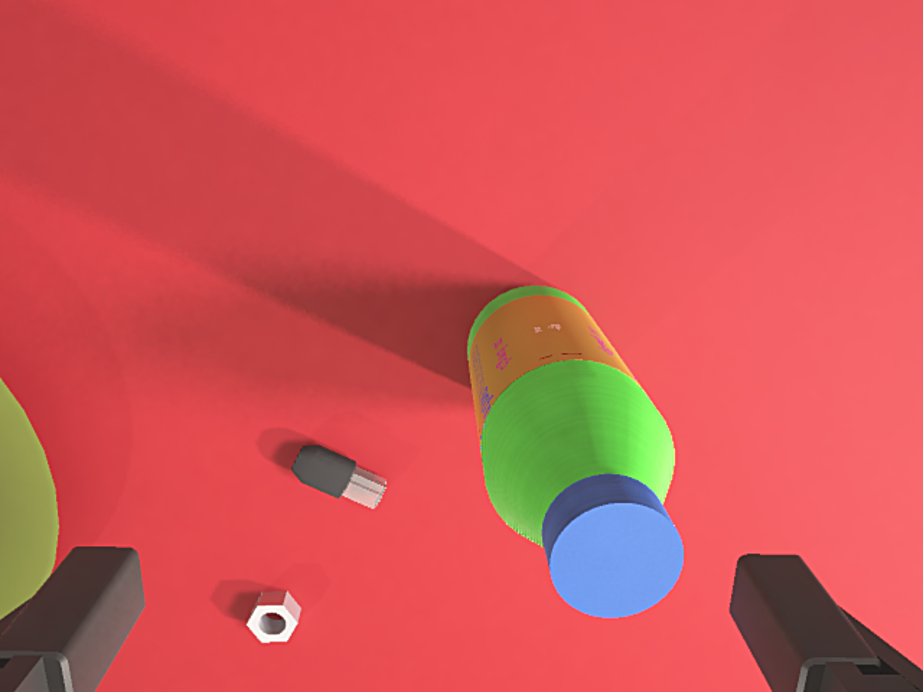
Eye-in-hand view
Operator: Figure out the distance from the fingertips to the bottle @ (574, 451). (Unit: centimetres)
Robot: 8.4 cm
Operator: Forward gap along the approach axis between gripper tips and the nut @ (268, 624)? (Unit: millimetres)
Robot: 191 mm
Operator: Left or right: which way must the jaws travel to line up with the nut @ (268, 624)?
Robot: left
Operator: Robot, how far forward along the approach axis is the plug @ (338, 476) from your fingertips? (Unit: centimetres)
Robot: 18.4 cm
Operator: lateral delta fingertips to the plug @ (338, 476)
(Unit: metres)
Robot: left by 0.045 m
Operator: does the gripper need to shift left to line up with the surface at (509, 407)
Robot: no
